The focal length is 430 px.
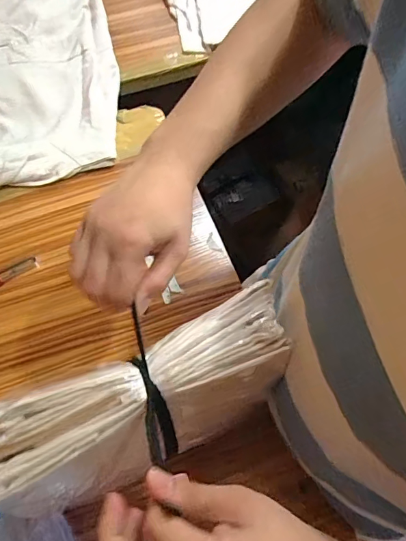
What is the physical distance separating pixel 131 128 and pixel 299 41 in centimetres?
38.5

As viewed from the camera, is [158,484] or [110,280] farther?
[110,280]

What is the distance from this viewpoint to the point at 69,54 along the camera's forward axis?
740 millimetres

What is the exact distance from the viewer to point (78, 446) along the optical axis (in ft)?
1.01

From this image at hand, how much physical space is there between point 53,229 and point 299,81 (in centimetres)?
38.6

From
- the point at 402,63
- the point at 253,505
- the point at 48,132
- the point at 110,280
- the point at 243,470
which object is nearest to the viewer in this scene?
the point at 402,63

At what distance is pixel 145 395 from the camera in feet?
1.07

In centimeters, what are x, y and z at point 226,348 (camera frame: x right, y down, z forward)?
(1.7, 6.4, 34.5)

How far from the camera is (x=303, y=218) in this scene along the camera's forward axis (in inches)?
45.64

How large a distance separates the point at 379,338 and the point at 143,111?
1.894 ft

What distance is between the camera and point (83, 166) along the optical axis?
654mm

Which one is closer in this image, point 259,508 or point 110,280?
point 259,508

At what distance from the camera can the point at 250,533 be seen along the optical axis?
26.4cm

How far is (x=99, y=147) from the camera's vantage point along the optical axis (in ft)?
2.18

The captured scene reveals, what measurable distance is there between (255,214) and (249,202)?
2.12 inches

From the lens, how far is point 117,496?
0.28 metres

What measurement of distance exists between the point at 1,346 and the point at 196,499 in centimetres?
37.6

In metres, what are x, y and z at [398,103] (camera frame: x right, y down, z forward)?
(0.102, -0.087, 0.246)

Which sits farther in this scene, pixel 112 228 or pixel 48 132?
pixel 48 132

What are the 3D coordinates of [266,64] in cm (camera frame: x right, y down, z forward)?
(5.1, -17.2, 38.2)

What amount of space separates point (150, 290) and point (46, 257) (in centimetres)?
30.4

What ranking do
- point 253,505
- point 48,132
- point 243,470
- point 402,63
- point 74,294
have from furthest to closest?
1. point 48,132
2. point 74,294
3. point 243,470
4. point 253,505
5. point 402,63

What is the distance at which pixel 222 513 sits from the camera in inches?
10.60
